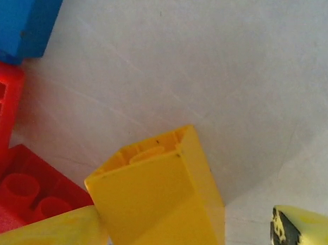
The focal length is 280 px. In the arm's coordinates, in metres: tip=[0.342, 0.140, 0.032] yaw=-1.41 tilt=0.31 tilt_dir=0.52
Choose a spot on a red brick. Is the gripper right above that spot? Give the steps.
Red brick: at (4, 199)
Spot straight below the gripper: (188, 220)
Gap right in the picture ≈ -0.060 m
Gap up in the picture ≈ 0.009 m
Picture right, in the arm's axes = (cos(yaw), sin(yaw)) = (cos(-1.41), sin(-1.41)) = (0.160, -0.987)
Picture up, in the arm's axes = (-sin(yaw), cos(yaw)) = (0.987, 0.160)
Move = gap right × picture right + gap up × picture up = -0.060 × (0.160, -0.987) + 0.009 × (0.987, 0.160) = (-0.001, 0.061) m
New position = tip + move = (0.342, 0.140) + (-0.001, 0.061) = (0.341, 0.201) m
Distance to move = √((-0.001)² + 0.061²) = 0.061 m
Lined up (within 0.02 m)? 0.061 ≥ 0.02, so no
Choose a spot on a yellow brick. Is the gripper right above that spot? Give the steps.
Yellow brick: at (159, 210)
Spot straight below the gripper: (188, 220)
Gap right in the picture ≈ -0.008 m
Gap up in the picture ≈ 0.009 m
Picture right, in the arm's axes = (cos(yaw), sin(yaw)) = (cos(-1.41), sin(-1.41)) = (0.160, -0.987)
Picture up, in the arm's axes = (-sin(yaw), cos(yaw)) = (0.987, 0.160)
Move = gap right × picture right + gap up × picture up = -0.008 × (0.160, -0.987) + 0.009 × (0.987, 0.160) = (0.008, 0.009) m
New position = tip + move = (0.342, 0.140) + (0.008, 0.009) = (0.350, 0.149) m
Distance to move = √(0.008² + 0.009²) = 0.012 m
Lined up (within 0.02 m)? 0.012 < 0.02, so yes
